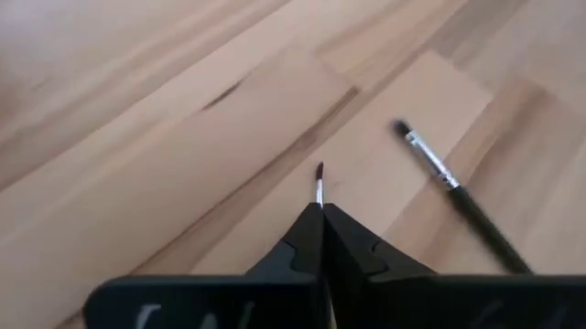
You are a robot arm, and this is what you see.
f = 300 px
(1) I'd like the distance from the camera to the spot at pixel column 441, row 271. (Unit: cm) Roughly is fine.
Solution: 12 cm
(2) Estimate how far from the lens the spot at pixel column 193, row 46 is. (Unit: cm) Roughly is fine.
Solution: 14 cm
(3) Range to the spot at pixel column 428, row 33, in cm? Roughly is fine.
Solution: 16 cm
(4) Estimate the camera's range to the spot at pixel column 26, row 315. (Unit: cm) Roughly is fine.
Solution: 10 cm
